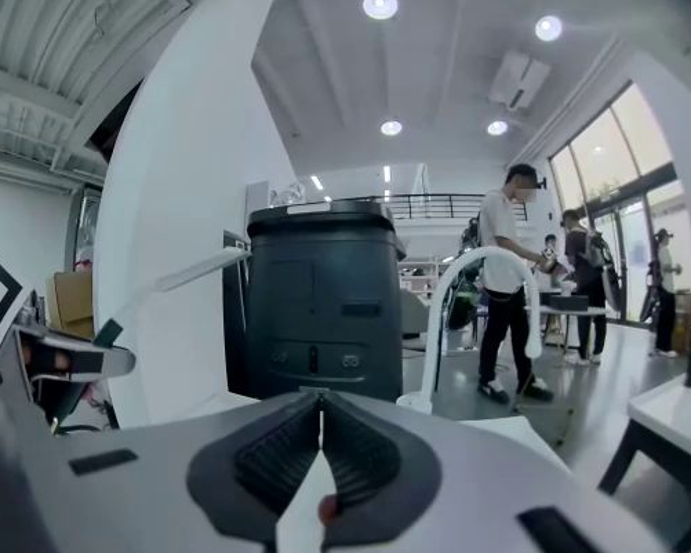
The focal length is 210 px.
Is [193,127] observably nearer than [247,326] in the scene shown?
Yes

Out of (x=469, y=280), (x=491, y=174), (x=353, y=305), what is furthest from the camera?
(x=491, y=174)

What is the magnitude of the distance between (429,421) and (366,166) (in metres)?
6.13

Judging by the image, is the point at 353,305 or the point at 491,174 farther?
the point at 491,174

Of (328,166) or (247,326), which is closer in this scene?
(247,326)

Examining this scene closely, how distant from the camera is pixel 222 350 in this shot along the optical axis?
475 millimetres

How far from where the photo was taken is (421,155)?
5076 mm

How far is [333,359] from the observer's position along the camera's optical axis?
60.8cm

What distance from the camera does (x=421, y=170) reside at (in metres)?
5.26

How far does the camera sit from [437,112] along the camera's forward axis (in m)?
4.23

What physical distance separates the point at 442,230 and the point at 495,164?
2496 millimetres

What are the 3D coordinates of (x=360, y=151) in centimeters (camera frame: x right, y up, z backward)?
(45.9, 340.7, -522.1)

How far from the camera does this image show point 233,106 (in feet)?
1.62

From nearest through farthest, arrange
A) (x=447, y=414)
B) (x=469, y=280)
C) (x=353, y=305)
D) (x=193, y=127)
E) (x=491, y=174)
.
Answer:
(x=193, y=127), (x=353, y=305), (x=447, y=414), (x=469, y=280), (x=491, y=174)

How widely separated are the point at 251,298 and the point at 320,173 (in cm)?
583.5

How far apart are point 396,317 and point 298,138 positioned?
20.697 ft

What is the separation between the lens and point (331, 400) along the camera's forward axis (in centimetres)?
9.3

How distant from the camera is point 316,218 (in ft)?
2.00

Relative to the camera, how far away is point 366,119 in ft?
15.33

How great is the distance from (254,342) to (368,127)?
6.04 m

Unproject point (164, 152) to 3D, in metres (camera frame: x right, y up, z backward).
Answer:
(-0.362, 0.263, -0.301)

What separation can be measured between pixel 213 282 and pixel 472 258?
546mm

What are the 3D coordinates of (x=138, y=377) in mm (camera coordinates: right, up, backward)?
(-367, -179, -244)
